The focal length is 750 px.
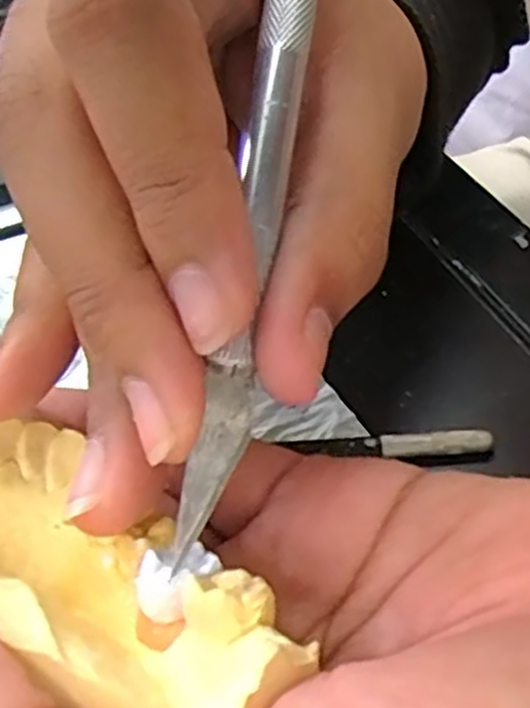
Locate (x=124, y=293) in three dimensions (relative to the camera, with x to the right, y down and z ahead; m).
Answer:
(-0.018, -0.008, 0.096)

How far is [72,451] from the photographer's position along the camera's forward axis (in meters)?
0.118

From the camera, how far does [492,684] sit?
0.076 meters

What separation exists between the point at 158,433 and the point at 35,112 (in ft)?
0.144

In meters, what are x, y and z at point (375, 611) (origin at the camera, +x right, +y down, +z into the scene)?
(0.016, 0.035, 0.111)

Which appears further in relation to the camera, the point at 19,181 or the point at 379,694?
the point at 19,181

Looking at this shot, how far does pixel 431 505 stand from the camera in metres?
0.117

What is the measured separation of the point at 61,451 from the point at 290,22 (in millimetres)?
74

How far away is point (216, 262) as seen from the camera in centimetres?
9.2

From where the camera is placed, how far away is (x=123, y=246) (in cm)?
9.6

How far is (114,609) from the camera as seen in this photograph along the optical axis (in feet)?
0.344

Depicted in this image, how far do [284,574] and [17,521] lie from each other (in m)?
0.039

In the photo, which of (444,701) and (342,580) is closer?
(444,701)

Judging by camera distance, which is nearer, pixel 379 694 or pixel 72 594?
pixel 379 694

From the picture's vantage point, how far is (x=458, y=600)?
0.341 feet

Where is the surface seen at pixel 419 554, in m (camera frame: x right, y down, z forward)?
(0.022, 0.028, 0.112)

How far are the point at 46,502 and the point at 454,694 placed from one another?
6.3 cm

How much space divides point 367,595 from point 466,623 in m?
0.016

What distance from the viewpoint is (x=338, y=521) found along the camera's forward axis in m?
0.118

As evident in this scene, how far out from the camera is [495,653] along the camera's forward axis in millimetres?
81
